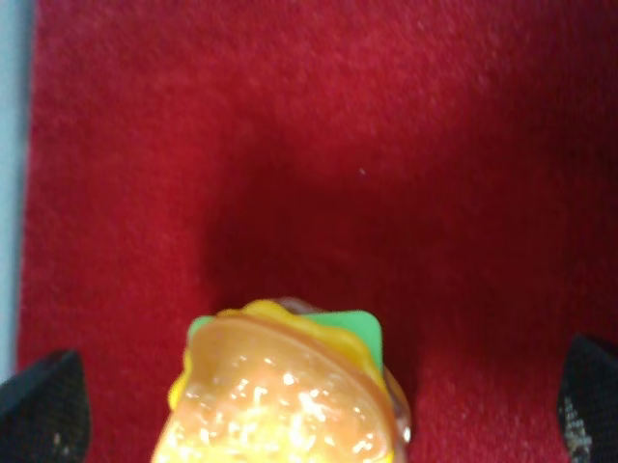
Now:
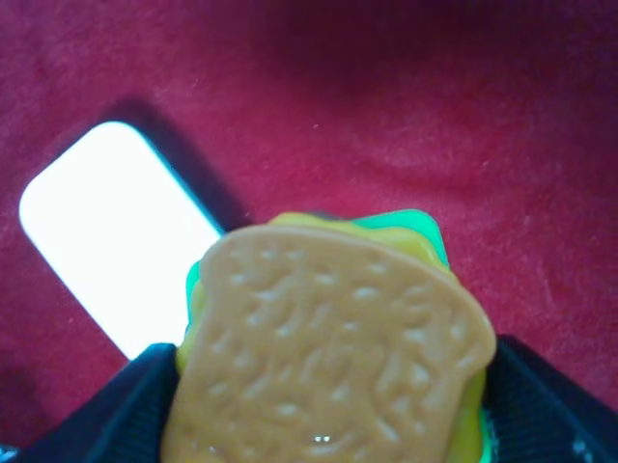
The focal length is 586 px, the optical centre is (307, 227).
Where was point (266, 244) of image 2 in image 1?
moved
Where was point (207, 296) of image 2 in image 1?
moved
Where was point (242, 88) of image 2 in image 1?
out of view
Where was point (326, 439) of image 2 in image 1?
out of view
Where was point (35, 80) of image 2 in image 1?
out of view
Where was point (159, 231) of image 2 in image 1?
out of view
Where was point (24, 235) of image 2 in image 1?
out of view
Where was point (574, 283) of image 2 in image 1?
out of view
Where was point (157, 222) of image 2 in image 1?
out of view
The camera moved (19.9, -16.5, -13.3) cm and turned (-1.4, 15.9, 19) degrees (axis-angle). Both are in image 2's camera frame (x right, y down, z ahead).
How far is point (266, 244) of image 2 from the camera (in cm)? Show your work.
In image 1: it moved, so can't triangulate
Depth: about 9.7 cm
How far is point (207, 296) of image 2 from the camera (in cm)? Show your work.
In image 1: it moved, so can't triangulate
Depth: about 9.7 cm
